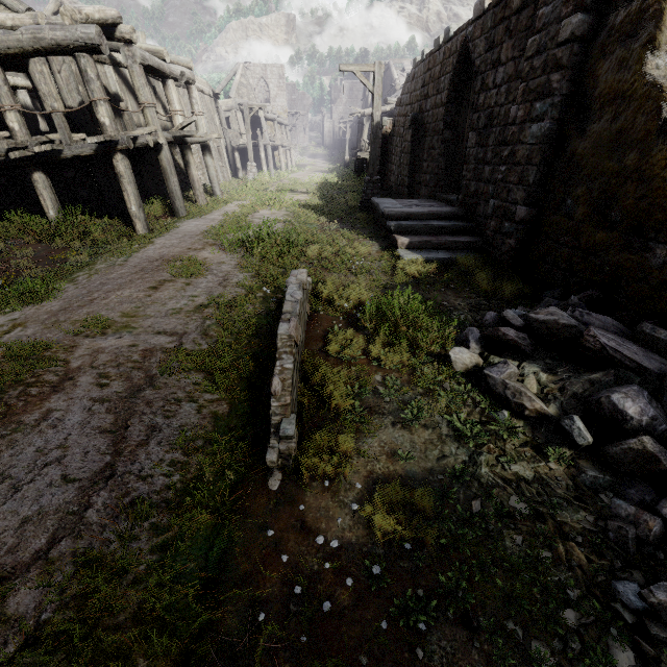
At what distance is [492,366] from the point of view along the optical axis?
4270 millimetres

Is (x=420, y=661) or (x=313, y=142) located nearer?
(x=420, y=661)

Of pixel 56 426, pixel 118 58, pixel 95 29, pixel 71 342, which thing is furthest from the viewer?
pixel 118 58

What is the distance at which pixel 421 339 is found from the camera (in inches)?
189

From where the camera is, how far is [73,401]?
381cm

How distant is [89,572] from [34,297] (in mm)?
5269

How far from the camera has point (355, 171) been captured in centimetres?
3006

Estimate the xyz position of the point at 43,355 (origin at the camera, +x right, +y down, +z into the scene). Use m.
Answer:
(-3.94, 0.30, 4.53)

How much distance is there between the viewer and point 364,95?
43.7 m

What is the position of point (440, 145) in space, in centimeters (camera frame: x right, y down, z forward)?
(370, -652, 1156)

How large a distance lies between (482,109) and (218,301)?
8448mm

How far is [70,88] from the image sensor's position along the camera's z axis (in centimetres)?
1023

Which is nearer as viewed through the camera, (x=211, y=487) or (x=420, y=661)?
(x=420, y=661)

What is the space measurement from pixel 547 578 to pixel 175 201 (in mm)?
13451

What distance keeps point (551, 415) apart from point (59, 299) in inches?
304

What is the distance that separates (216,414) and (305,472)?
1.25m

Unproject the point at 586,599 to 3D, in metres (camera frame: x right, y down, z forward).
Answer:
(1.87, 1.97, 2.47)

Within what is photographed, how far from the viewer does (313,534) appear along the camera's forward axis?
2838 mm

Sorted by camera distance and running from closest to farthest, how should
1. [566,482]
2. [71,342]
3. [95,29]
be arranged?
[566,482]
[71,342]
[95,29]

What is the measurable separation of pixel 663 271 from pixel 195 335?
6.37 metres

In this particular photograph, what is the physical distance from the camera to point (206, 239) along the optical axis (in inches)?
349

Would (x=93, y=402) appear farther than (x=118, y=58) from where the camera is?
No

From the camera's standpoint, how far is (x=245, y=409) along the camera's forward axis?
3.85 metres
